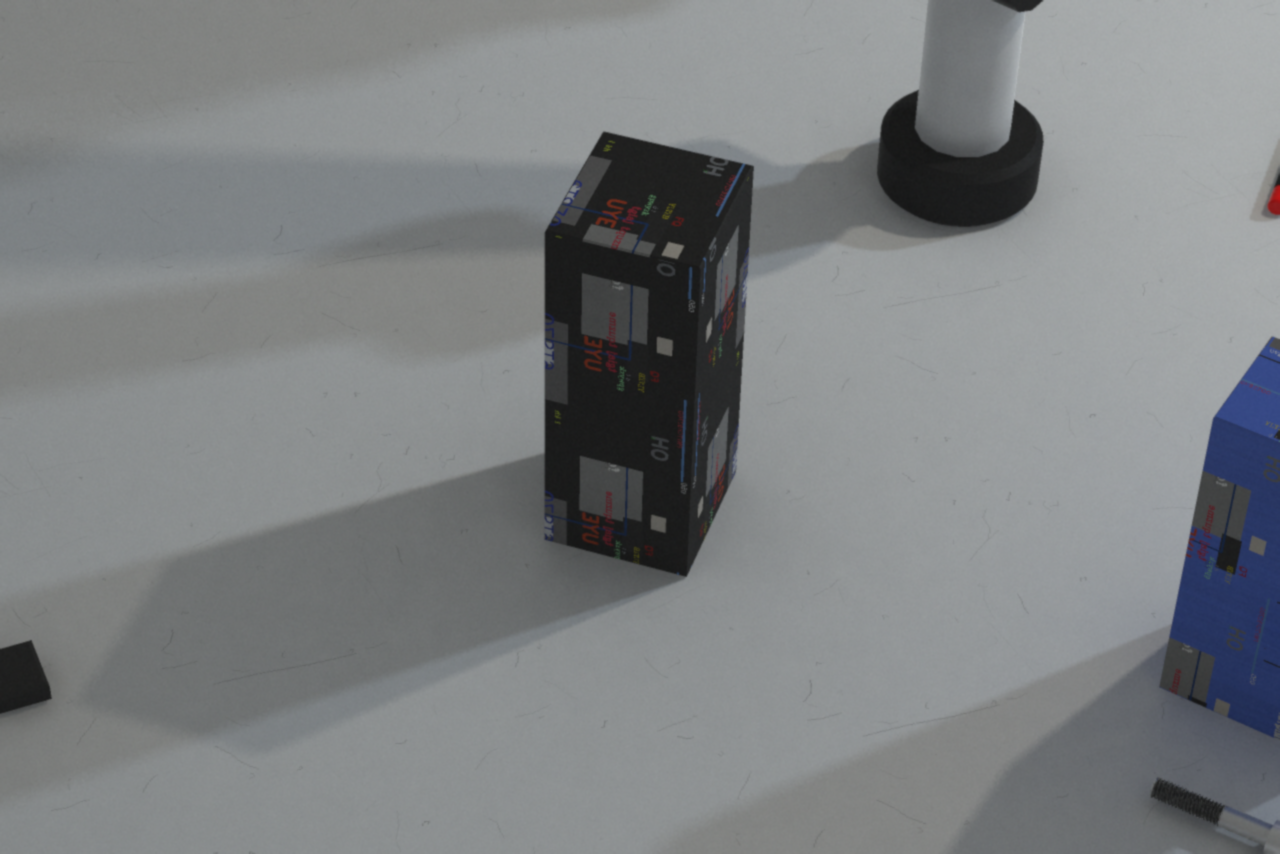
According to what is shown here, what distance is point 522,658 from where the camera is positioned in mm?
1396

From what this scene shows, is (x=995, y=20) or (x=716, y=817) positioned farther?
(x=995, y=20)

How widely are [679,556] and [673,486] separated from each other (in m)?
0.04

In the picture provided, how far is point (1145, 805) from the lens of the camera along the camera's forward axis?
1342 mm

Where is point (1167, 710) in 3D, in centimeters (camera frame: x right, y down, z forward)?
(23.3, 12.5, 138.2)

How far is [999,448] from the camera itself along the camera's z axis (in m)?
1.50

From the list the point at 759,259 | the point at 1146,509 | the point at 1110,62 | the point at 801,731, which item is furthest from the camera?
the point at 1110,62

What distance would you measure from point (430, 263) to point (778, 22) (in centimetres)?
28.1

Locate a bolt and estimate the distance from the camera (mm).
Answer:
[1219,814], 1325 mm

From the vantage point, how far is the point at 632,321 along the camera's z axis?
4.398 ft

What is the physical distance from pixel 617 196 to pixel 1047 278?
1.098 ft

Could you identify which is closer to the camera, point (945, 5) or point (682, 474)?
point (682, 474)

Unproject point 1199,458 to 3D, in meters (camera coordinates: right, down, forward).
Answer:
(0.268, 0.015, 1.500)

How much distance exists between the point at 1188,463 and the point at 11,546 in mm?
555

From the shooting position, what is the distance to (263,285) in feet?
5.18

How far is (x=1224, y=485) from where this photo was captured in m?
1.30

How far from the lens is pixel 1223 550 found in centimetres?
132.0

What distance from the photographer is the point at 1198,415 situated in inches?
59.93
